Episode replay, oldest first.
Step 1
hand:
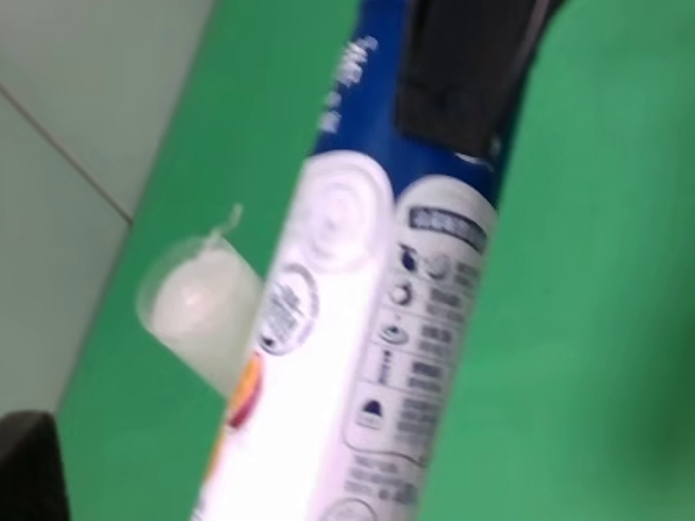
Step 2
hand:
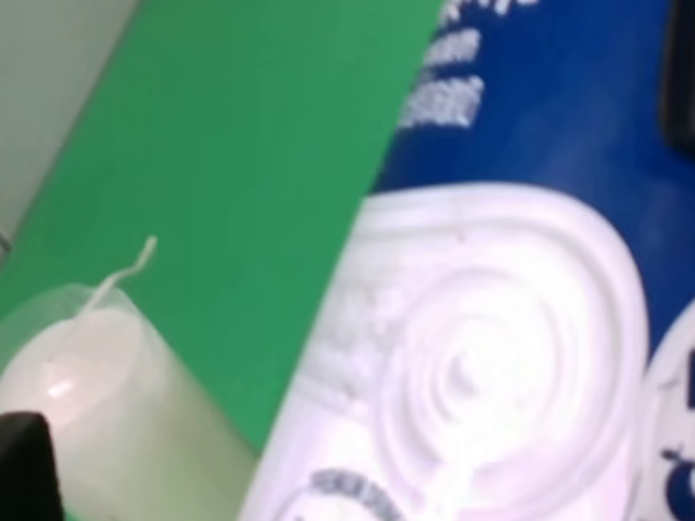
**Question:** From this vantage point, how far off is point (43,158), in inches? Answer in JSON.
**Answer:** {"estimate_in": 23.1}

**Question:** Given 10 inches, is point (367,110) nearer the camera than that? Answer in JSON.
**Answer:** {"estimate": false}

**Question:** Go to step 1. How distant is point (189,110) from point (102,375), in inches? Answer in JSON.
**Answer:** {"estimate_in": 8.1}

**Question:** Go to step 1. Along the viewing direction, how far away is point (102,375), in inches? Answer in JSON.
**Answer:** {"estimate_in": 22.9}

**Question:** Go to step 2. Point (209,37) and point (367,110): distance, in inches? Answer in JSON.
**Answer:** {"estimate_in": 5.2}

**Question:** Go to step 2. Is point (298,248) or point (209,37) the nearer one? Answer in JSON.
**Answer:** {"estimate": "point (298,248)"}

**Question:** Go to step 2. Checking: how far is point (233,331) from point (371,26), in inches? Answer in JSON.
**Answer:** {"estimate_in": 6.3}

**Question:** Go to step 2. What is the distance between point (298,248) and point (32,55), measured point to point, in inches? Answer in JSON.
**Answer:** {"estimate_in": 10.5}

